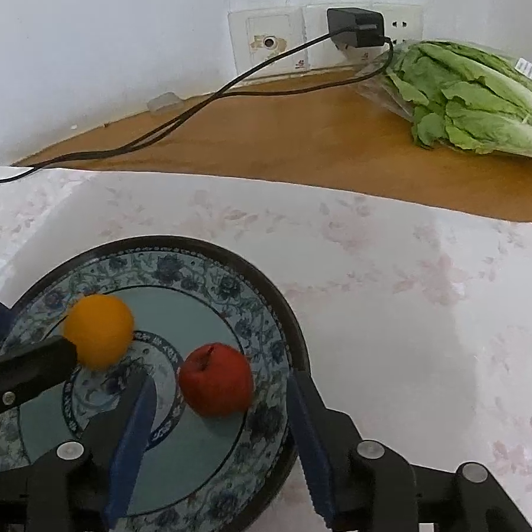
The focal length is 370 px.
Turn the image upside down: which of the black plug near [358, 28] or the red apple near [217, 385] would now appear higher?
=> the red apple
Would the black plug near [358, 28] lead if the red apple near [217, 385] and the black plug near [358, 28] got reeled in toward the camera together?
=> no
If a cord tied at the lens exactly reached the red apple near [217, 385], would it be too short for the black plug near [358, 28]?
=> yes
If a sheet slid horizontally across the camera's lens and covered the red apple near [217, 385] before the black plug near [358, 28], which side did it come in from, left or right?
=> left
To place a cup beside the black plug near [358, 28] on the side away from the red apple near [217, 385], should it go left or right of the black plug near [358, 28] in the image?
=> right
